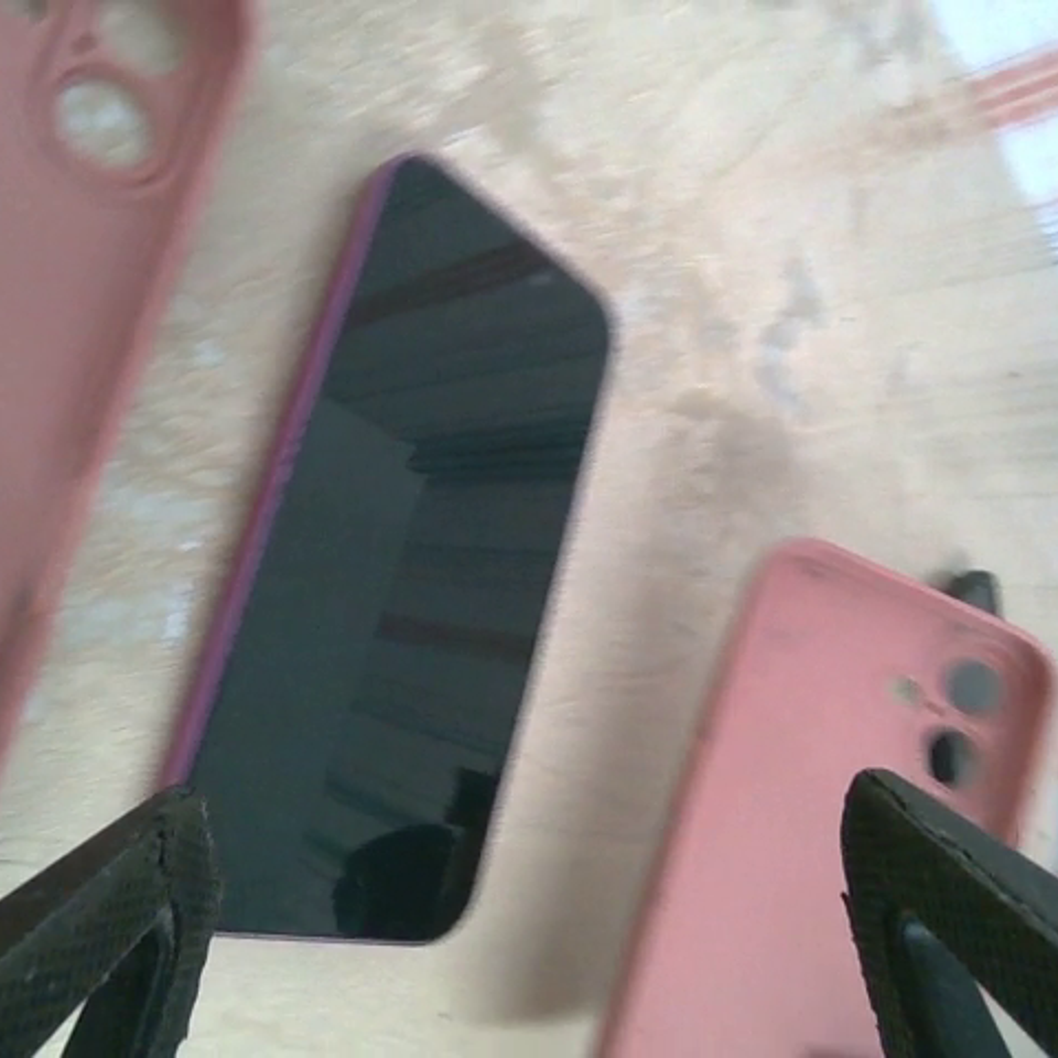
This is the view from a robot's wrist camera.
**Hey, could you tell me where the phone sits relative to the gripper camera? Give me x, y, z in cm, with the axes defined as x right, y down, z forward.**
-2.2, 1.4, 16.7

